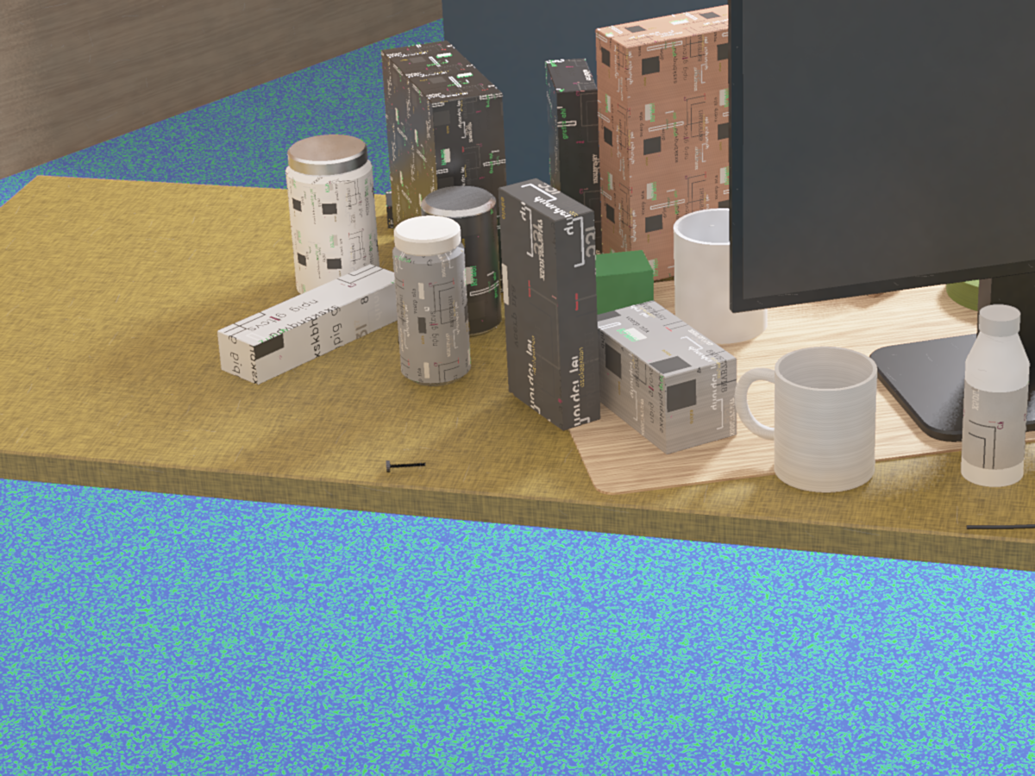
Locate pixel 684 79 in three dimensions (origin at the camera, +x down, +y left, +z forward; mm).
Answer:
(-276, -149, 2152)

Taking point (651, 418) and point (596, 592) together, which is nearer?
point (651, 418)

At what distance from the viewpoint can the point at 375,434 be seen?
1.976 m

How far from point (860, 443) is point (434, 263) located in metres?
0.394

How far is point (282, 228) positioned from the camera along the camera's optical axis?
93.88 inches

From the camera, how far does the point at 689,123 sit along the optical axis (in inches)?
85.54

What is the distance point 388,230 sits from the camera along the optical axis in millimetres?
2368

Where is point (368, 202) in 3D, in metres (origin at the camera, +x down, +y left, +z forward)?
(-0.169, 0.135, 2.188)

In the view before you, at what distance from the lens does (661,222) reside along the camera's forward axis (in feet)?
7.225

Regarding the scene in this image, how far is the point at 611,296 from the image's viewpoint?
2152 mm

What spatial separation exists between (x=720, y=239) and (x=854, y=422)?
355 millimetres

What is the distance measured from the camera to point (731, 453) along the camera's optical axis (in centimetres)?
191.3

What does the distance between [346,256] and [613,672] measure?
0.771 meters

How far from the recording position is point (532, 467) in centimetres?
191.2

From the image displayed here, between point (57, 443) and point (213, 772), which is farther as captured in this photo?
point (213, 772)

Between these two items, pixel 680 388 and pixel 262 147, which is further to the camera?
pixel 262 147

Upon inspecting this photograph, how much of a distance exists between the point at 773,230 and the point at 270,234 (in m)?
0.662
